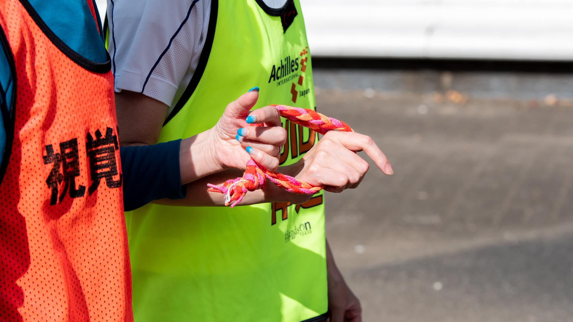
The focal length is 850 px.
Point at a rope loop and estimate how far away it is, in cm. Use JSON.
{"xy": [277, 178], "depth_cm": 95.2}
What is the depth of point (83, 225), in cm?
81.4
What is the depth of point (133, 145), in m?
1.011
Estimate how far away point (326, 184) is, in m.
0.969
